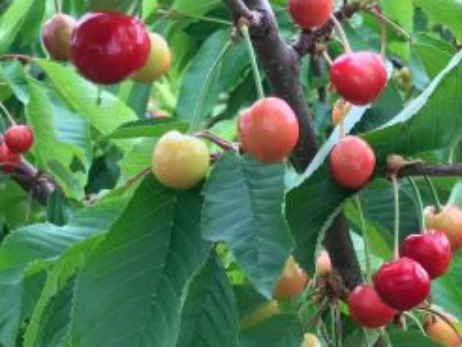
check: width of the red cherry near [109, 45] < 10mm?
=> No.
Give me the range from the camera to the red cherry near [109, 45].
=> 480mm.
